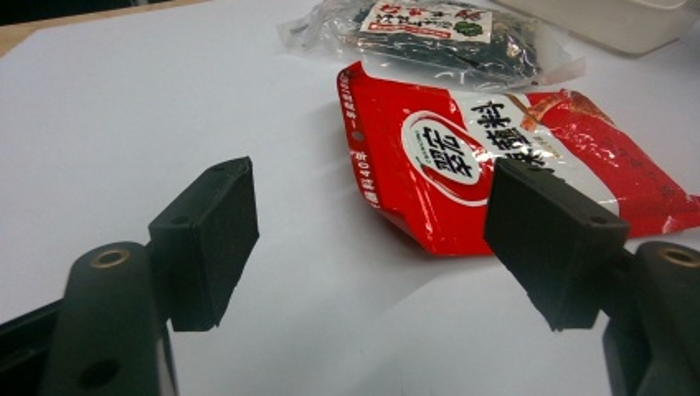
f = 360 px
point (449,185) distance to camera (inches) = 9
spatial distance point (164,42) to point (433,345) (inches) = 14
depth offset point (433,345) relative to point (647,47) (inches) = -8
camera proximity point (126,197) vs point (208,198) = point (208,198)
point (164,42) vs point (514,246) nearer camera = point (514,246)
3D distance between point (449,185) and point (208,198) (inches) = 6
